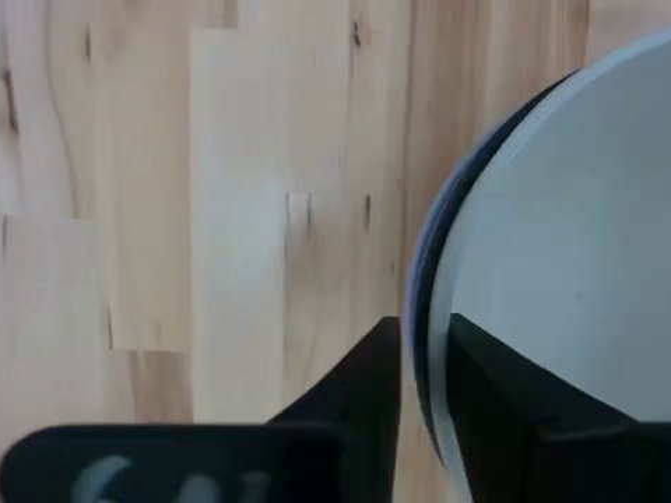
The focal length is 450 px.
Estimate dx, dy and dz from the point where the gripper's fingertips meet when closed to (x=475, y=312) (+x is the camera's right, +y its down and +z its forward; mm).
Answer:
(18, -4, 10)

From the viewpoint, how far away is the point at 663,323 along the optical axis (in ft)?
0.42

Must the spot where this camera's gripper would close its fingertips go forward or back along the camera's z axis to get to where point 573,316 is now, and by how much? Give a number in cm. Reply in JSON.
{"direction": "forward", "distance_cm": 1.9}

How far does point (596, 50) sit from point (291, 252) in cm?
16.5

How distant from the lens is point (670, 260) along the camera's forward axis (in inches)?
4.89

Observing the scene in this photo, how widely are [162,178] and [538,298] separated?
170mm

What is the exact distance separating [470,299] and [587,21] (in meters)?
0.16

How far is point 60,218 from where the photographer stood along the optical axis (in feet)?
0.72

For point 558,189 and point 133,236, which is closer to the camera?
point 558,189

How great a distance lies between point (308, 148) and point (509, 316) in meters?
0.12

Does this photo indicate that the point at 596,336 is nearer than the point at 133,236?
Yes

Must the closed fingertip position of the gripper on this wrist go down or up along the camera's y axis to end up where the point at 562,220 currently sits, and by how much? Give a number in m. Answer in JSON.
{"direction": "up", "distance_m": 0.029}

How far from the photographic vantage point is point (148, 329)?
0.22m

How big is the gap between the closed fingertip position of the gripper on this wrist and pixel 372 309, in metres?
0.11

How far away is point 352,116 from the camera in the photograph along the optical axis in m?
0.20

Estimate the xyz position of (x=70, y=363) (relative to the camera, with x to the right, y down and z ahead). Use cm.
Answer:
(-12.7, 5.5, 22.8)

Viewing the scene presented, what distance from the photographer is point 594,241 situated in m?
0.12

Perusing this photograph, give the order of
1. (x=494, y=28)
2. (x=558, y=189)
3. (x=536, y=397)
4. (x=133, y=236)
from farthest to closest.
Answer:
(x=133, y=236)
(x=494, y=28)
(x=558, y=189)
(x=536, y=397)

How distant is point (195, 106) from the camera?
209 mm

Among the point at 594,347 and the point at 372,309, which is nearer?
the point at 594,347

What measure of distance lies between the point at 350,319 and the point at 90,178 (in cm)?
13.6

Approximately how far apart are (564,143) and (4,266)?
0.798 ft

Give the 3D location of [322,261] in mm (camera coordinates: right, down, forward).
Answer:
(-6, 5, 213)

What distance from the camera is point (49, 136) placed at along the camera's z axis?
0.705 feet

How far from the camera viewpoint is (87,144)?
21.4 centimetres

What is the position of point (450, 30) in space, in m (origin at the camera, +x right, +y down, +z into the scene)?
(0.051, -0.098, 0.196)

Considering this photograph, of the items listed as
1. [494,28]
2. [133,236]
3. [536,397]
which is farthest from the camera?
[133,236]
